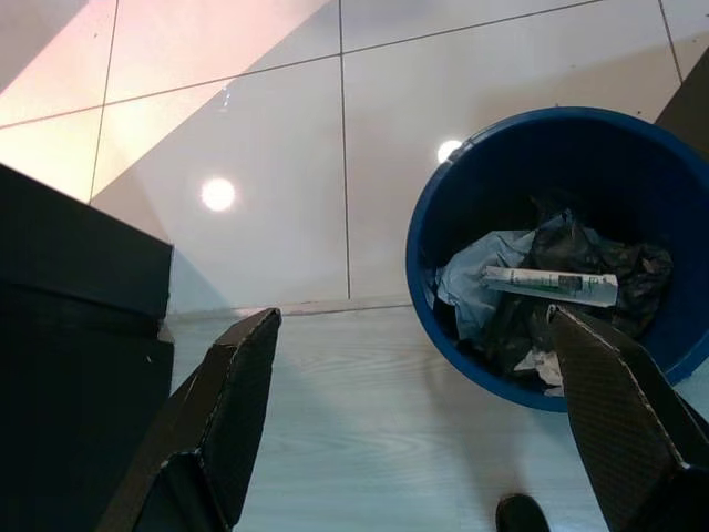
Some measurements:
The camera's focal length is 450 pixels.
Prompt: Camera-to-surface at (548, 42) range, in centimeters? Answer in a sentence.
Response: Seen from the camera, the surface at (548, 42) lies at a depth of 80.7 cm.

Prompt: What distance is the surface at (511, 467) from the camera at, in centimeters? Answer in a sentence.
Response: The surface at (511, 467) has a depth from the camera of 62.8 cm.

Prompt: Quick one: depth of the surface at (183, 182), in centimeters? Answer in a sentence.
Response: From where the picture was taken, the surface at (183, 182) is about 89.6 cm away.

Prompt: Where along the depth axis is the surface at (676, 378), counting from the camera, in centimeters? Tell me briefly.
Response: The surface at (676, 378) is at a depth of 37.5 cm.

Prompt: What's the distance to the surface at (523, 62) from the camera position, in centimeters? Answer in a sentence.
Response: Seen from the camera, the surface at (523, 62) lies at a depth of 80.7 cm.

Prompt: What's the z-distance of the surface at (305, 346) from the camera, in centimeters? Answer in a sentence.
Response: The surface at (305, 346) appears at a camera distance of 74.3 cm.

